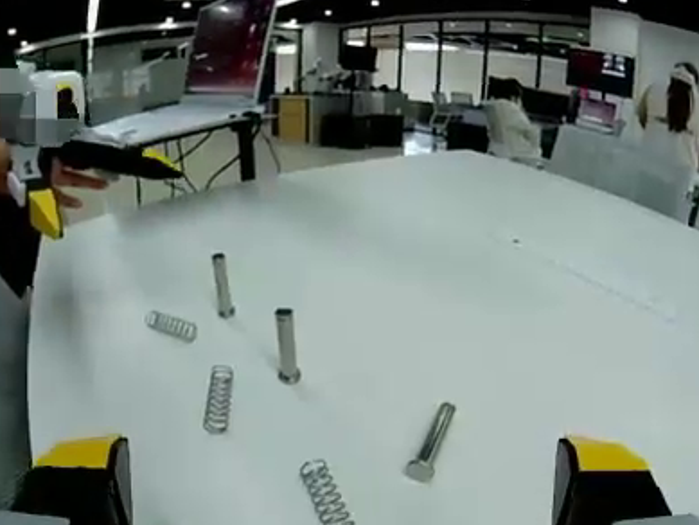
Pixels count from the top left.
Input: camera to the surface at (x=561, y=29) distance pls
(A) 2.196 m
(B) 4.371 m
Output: B
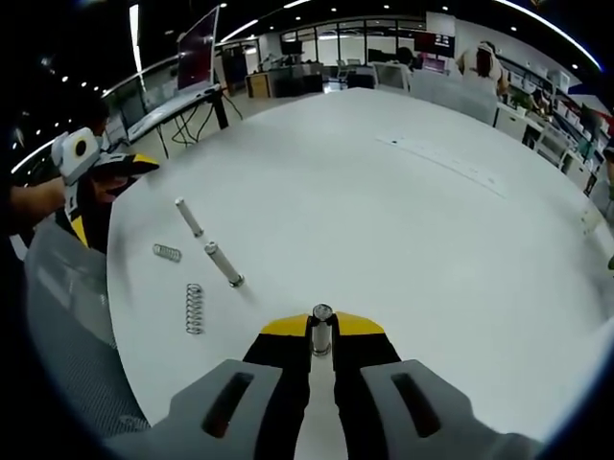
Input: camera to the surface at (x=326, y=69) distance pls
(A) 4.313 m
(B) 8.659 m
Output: A
